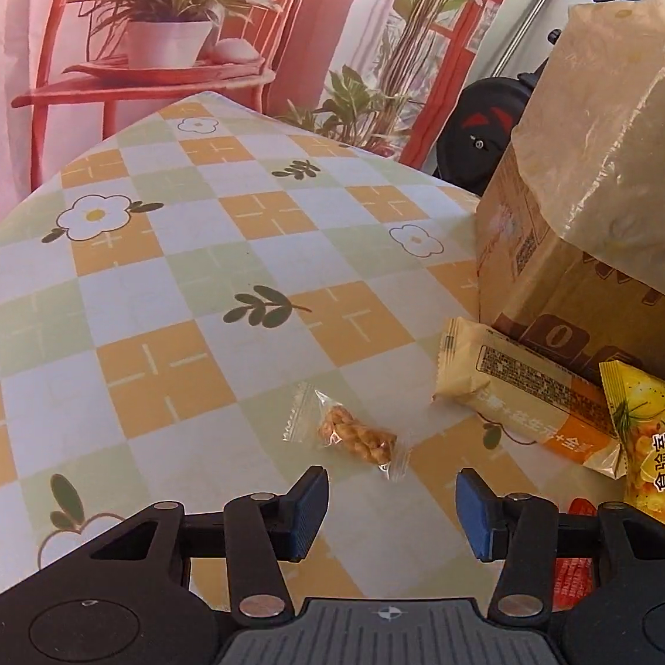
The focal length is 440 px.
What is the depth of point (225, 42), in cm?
52.0
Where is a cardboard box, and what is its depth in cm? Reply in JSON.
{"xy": [662, 212], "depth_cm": 16.6}
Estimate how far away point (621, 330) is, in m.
0.221
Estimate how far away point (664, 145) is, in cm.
14.4
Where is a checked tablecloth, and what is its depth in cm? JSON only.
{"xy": [194, 282], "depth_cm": 22.5}
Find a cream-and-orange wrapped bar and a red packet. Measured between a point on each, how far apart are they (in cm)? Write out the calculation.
Cream-and-orange wrapped bar: at (528, 396), depth ≈ 21.9 cm
Red packet: at (572, 569), depth ≈ 18.2 cm
Offset in the image plane ≈ 8.3 cm
Depth offset = 21.9 − 18.2 = 3.7 cm
Distance = √(offset in the image plane² + depth offset²) = √(8.3² + 3.7²) = 9.1 cm
